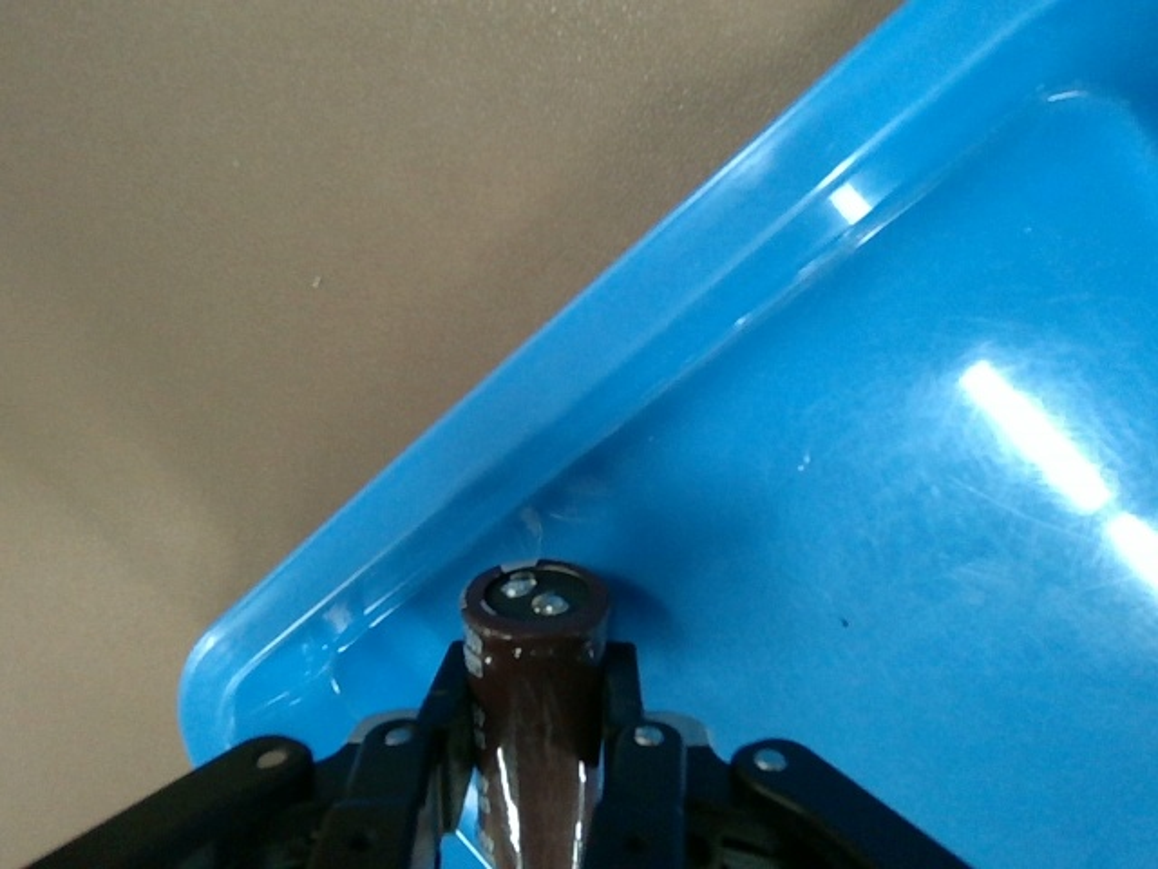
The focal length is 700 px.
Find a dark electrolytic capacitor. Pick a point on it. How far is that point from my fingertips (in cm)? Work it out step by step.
Where the fingertips would meet: at (540, 707), depth ~ 16.4 cm
Dark electrolytic capacitor: at (536, 620), depth ~ 12.7 cm
Ahead = object depth - fingertip depth = 12.7 - 16.4 = -3.7 cm
Right of the fingertips ~ 0.2 cm
Down from the fingertips ~ -3.0 cm
Straight-line distance = sqrt(ahead**2 + right**2 + down**2) = sqrt((-3.7)**2 + 0.2**2 + (-3.0)**2) = 4.8 cm
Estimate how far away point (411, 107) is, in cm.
14.7
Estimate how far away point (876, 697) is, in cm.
15.3
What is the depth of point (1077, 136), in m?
0.12
